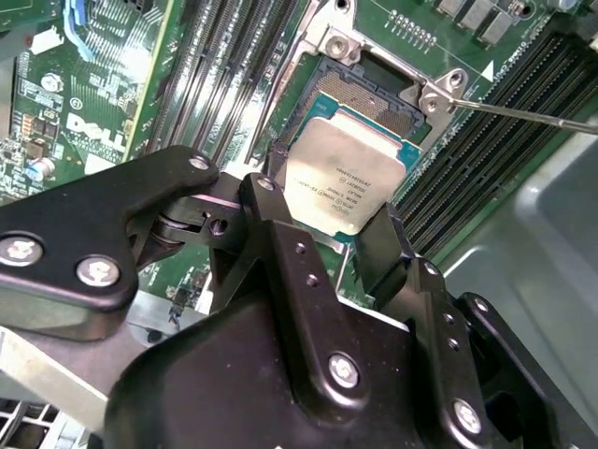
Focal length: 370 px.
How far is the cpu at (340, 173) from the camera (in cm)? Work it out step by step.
True size ≈ 4.5 cm
Endpoints: (292, 145), (387, 200)
Size in the image = sqrt((387 - 292)^2 + (200 - 145)^2) = 110 px
Depth = focal length * true size / size in the image = 370 * 4.5 / 110 = 15.1 cm
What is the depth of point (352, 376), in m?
0.062
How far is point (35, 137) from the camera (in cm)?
17.0
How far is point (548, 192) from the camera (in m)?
0.172
